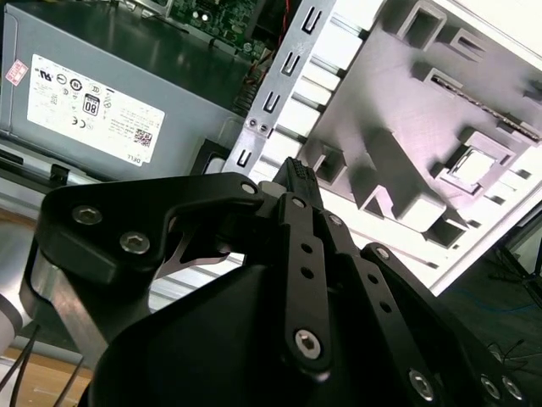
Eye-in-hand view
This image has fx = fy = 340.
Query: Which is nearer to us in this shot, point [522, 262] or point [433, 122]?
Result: point [433, 122]
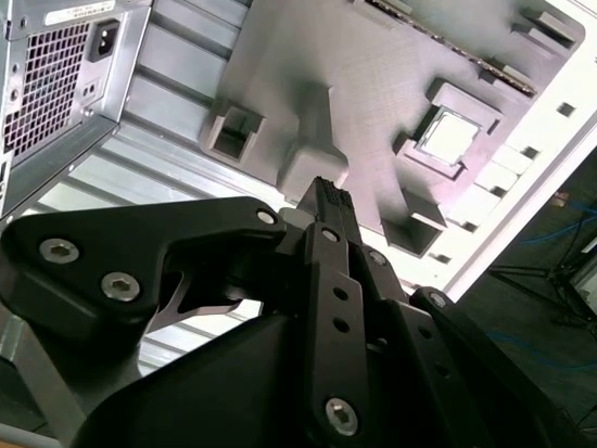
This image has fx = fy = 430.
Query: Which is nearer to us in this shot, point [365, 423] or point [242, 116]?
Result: point [365, 423]
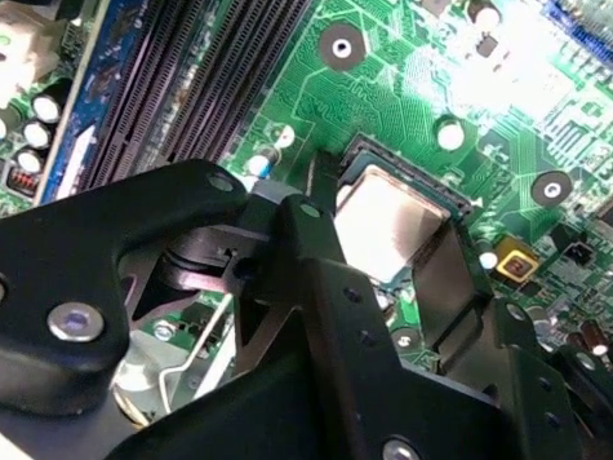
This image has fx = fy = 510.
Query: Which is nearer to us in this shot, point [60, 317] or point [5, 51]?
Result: point [60, 317]
